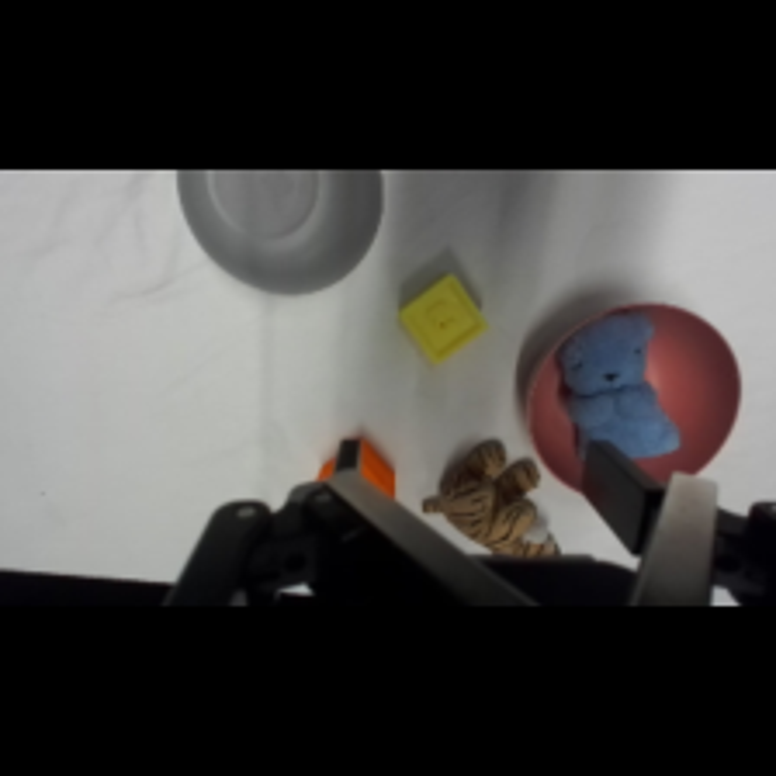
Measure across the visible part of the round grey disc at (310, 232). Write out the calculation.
Actual size ~ 15.2 cm
Edges: (192, 232), (375, 232)
Size in the image = 375 - 192 = 183 px
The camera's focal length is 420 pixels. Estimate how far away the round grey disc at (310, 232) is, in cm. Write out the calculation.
Distance from the camera = focal length * actual size / size in the image = 420 * 15.2 / 183 = 34.9 cm
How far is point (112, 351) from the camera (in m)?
0.41
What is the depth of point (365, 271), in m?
0.39
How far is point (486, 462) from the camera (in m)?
0.42
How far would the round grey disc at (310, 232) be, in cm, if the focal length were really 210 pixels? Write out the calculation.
Distance from the camera = focal length * actual size / size in the image = 210 * 15.2 / 183 = 17.4 cm
